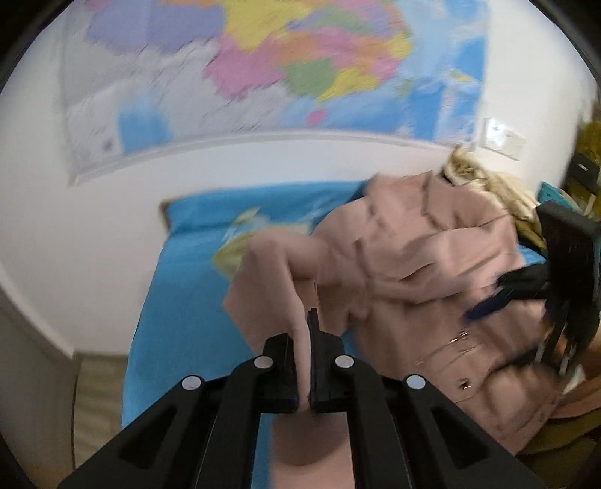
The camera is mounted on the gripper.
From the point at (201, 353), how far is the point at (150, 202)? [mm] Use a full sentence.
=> The 3D distance between the point at (201, 353) and the point at (150, 202) comes to 323 millimeters.
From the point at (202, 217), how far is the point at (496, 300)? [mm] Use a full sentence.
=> The 3D distance between the point at (202, 217) and the point at (496, 300) comes to 470 millimeters.
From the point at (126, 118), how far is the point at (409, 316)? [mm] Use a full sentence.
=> The 3D distance between the point at (126, 118) and the point at (409, 316) comes to 529 millimeters.
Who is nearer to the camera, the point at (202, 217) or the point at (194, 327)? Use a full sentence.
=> Between the point at (194, 327) and the point at (202, 217), the nearer to the camera turns out to be the point at (194, 327).
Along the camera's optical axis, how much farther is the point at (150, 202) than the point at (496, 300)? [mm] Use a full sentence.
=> The offset in depth of the point at (150, 202) relative to the point at (496, 300) is 192 millimeters.
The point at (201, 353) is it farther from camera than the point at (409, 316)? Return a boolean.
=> False
